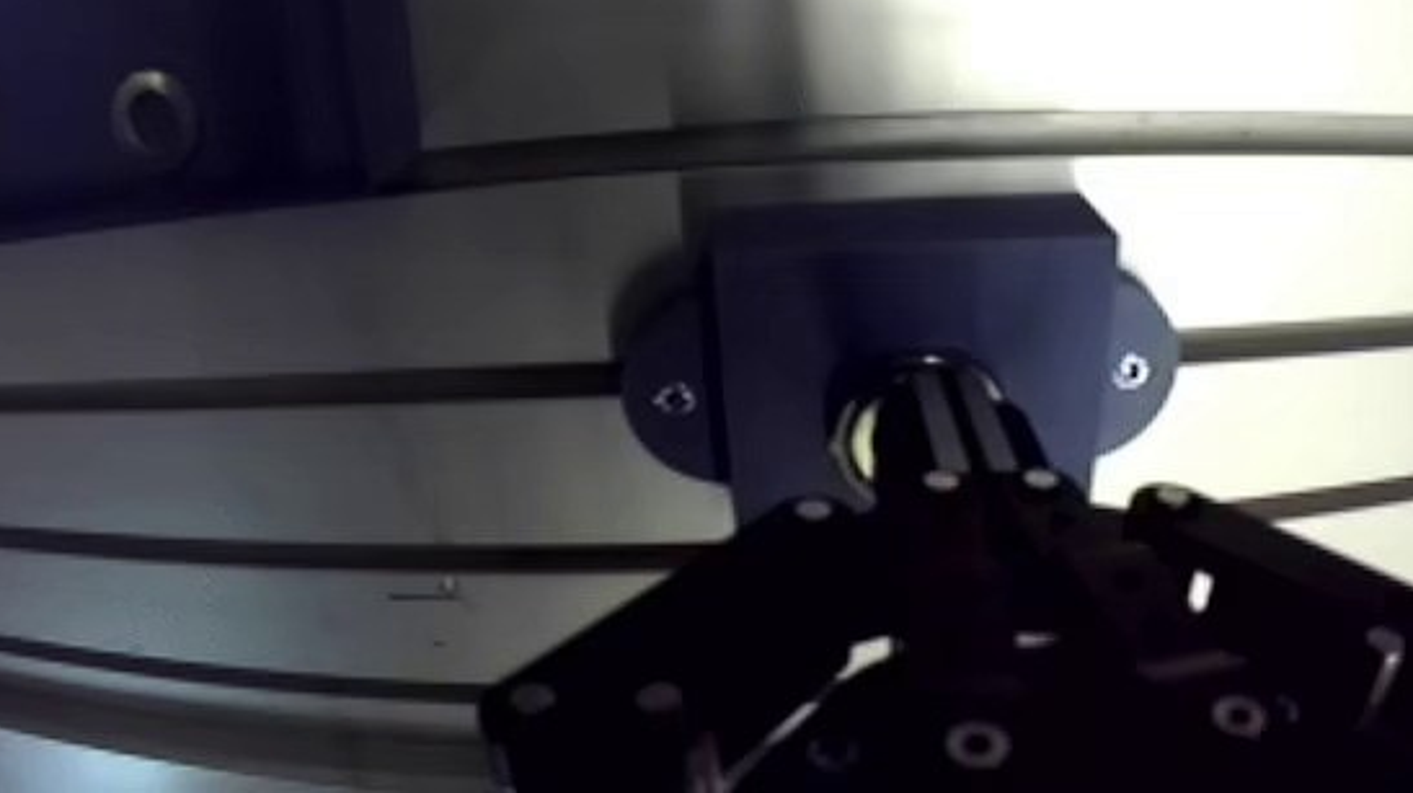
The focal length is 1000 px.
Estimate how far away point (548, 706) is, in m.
0.094
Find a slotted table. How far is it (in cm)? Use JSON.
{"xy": [972, 14], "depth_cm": 18.0}
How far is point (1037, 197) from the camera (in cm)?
19.3
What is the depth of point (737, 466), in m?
0.191
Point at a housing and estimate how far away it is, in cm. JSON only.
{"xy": [900, 282], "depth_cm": 17.6}
